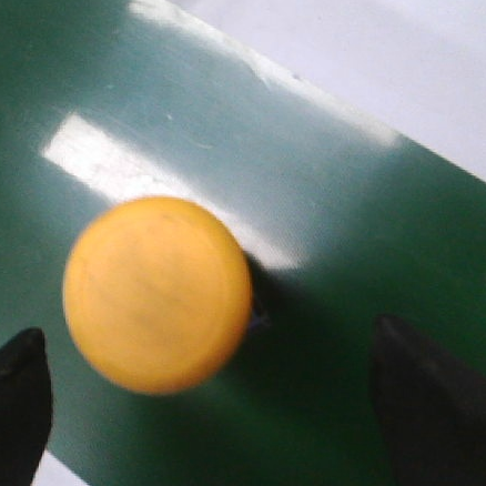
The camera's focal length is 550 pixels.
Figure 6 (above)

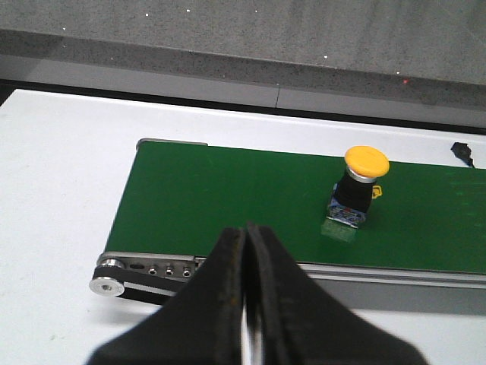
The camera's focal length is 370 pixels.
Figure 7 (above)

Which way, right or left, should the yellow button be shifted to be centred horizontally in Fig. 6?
right
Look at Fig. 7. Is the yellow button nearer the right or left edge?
right
